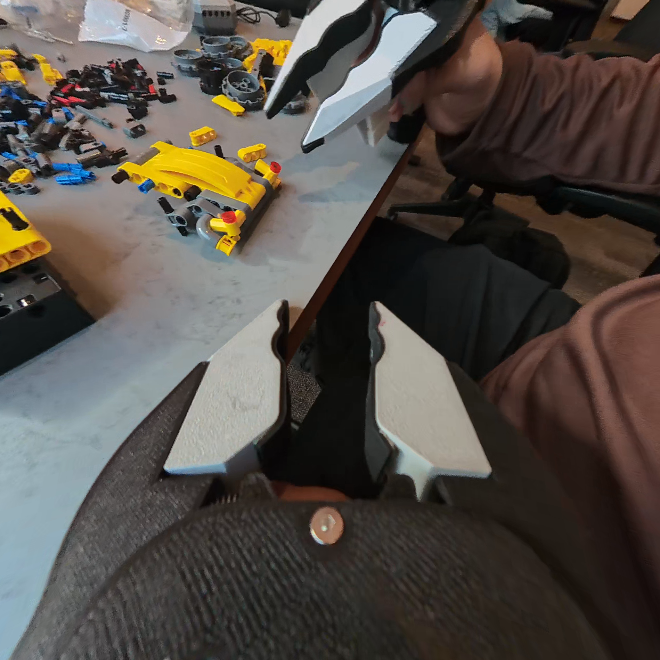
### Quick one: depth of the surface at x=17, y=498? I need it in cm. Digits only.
9.8

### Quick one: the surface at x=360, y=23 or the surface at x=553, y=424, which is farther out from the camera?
surface at x=360, y=23

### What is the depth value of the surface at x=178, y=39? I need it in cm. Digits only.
33.2

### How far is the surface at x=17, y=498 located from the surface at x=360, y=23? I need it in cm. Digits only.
30.3

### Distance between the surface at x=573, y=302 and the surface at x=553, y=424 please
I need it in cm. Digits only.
21.3

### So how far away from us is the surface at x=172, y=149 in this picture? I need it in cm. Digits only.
18.3

